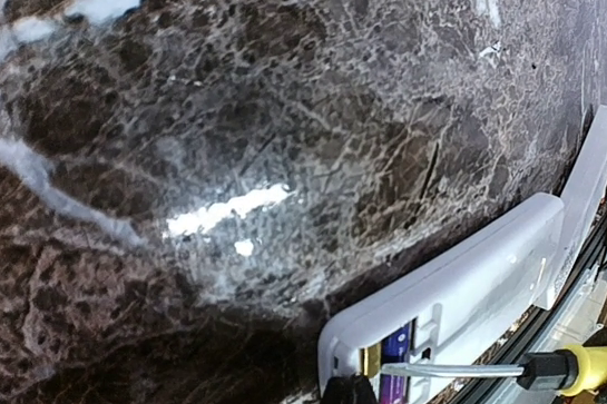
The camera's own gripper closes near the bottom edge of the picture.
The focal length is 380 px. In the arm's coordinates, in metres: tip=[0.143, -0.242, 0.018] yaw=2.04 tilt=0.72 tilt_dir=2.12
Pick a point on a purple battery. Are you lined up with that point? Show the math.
Purple battery: at (392, 386)
Where the gripper would land if it went straight down: (320, 365)
Gap right in the image ≈ 0.016 m
Gap up in the image ≈ -0.009 m
Image right, in the arm's axes = (cos(yaw), sin(yaw)) = (cos(2.04), sin(2.04)) = (-0.452, 0.892)
Image up, in the arm's axes = (-sin(yaw), cos(yaw)) = (-0.892, -0.452)
Move = gap right × image right + gap up × image up = 0.016 × (-0.452, 0.892) + (-0.009) × (-0.892, -0.452) = (0.001, 0.018) m
Target = tip + move = (0.143, -0.242) + (0.001, 0.018) = (0.144, -0.224) m
Distance to move = √(0.001² + 0.018²) = 0.018 m
Lined up (within 0.02 m)? 0.018 < 0.02, so yes
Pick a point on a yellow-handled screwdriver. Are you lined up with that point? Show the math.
Yellow-handled screwdriver: at (576, 370)
Where the gripper would land if it went straight down: (320, 365)
Gap right in the image ≈ 0.059 m
Gap up in the image ≈ -0.008 m
Image right, in the arm's axes = (cos(yaw), sin(yaw)) = (cos(2.04), sin(2.04)) = (-0.452, 0.892)
Image up, in the arm's axes = (-sin(yaw), cos(yaw)) = (-0.892, -0.452)
Move = gap right × image right + gap up × image up = 0.059 × (-0.452, 0.892) + (-0.008) × (-0.892, -0.452) = (-0.020, 0.056) m
Target = tip + move = (0.143, -0.242) + (-0.020, 0.056) = (0.123, -0.186) m
Distance to move = √((-0.020)² + 0.056²) = 0.059 m
Lined up (within 0.02 m)? 0.059 ≥ 0.02, so no
